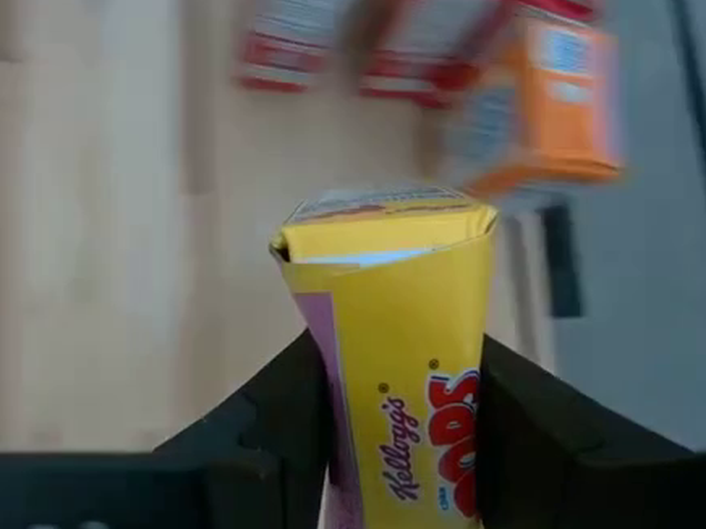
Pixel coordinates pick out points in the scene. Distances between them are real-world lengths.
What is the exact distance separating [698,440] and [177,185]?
165.6 cm

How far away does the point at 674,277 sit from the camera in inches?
60.94

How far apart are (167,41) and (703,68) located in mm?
1965

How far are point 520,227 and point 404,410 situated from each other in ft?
1.122

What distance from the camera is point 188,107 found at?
313 millimetres

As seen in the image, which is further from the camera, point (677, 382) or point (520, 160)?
point (677, 382)

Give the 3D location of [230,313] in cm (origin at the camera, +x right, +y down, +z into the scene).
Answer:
(-6.7, 2.7, 28.9)

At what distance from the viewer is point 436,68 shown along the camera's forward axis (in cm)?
30.7

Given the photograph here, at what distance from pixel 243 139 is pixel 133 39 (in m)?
0.095

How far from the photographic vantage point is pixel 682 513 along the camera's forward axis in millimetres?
45

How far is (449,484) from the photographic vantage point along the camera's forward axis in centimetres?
8.6

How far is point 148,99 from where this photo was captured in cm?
31.0

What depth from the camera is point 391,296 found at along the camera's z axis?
0.258 ft

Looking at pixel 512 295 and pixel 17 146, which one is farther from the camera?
pixel 512 295

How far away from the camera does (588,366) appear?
4.639 ft

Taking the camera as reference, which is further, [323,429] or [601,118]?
[601,118]

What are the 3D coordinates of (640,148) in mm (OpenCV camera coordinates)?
(862, -351, 1601)

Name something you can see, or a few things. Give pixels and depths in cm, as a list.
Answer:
- yellow box [402,347]: 8.1 cm
